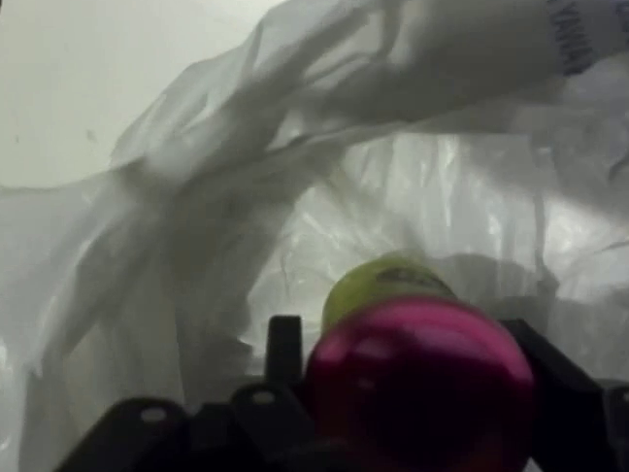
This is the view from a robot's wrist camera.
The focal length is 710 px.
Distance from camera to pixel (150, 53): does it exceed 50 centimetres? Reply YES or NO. NO
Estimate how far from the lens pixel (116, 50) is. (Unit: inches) 8.7 inches
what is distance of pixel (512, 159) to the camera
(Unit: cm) 20.2 centimetres
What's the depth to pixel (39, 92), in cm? 22.9 centimetres
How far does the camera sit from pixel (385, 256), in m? 0.203 metres
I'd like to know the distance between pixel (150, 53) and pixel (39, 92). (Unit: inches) 1.7 inches
